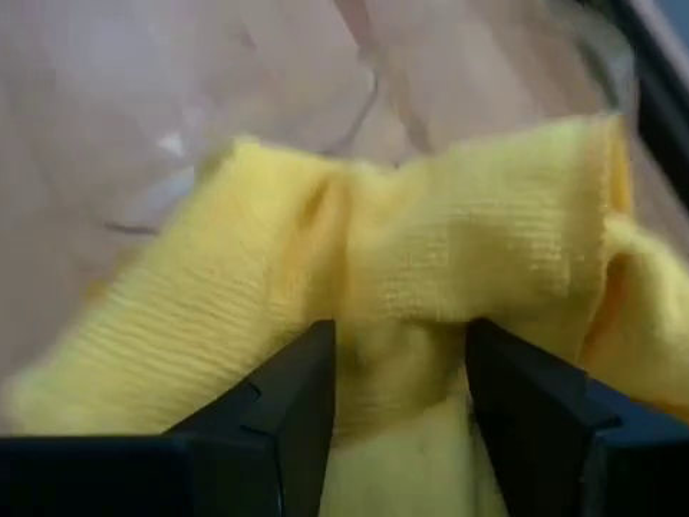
| the spot at (494, 56)-the spot at (567, 328) closer to camera | The spot at (567, 328) |
| the spot at (432, 299) ↔ the yellow towel @ (396, 338) distance | 13 millimetres |
| the spot at (432, 299) depth (from camera) | 101 millimetres |
| depth of the spot at (45, 142) | 210 millimetres |
| Euclidean distance the spot at (45, 142) to the spot at (609, 53) | 257 millimetres |
| camera range to the yellow towel @ (396, 338) | 106 millimetres |
